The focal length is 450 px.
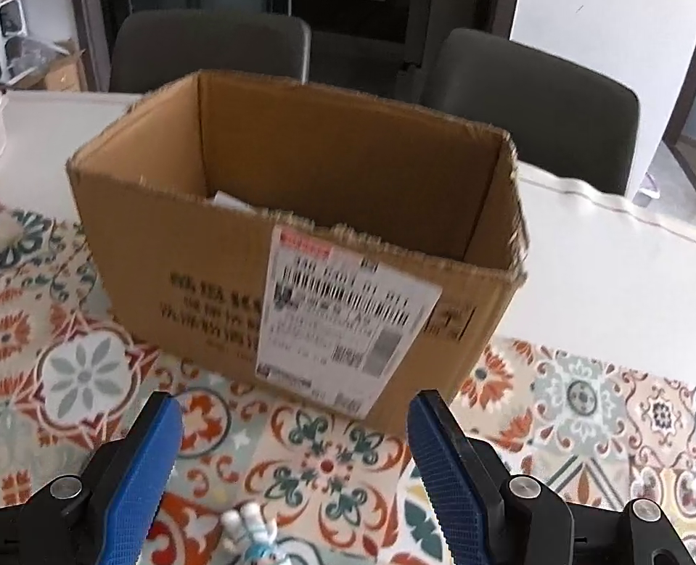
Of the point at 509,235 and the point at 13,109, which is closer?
the point at 509,235

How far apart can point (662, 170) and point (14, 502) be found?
3.35 metres

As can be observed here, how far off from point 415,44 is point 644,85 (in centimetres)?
82.3

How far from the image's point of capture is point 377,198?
33.3cm

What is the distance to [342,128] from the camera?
30.2 centimetres

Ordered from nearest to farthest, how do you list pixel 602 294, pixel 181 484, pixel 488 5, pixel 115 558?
pixel 115 558 < pixel 181 484 < pixel 602 294 < pixel 488 5

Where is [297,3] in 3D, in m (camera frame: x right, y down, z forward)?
(-0.318, -2.061, 2.836)

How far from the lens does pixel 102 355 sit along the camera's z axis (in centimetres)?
29.7

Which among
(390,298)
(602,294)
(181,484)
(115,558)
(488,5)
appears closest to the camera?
(115,558)

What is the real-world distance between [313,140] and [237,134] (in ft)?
0.21

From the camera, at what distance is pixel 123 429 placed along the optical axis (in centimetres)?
26.1

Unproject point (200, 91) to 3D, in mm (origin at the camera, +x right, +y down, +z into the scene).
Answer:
(-110, -149, 309)

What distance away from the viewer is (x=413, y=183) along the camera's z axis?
316mm

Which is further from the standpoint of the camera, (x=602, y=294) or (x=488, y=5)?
(x=488, y=5)

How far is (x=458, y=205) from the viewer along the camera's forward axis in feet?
1.04

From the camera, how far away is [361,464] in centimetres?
26.9

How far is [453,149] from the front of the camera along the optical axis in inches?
11.35

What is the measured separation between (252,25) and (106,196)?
0.51m

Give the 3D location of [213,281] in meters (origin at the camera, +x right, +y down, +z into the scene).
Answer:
(-0.069, -0.001, 0.223)

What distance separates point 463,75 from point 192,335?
62.5cm

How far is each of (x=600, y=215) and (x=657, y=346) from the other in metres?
0.20

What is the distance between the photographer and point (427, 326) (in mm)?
199

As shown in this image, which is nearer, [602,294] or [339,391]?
[339,391]
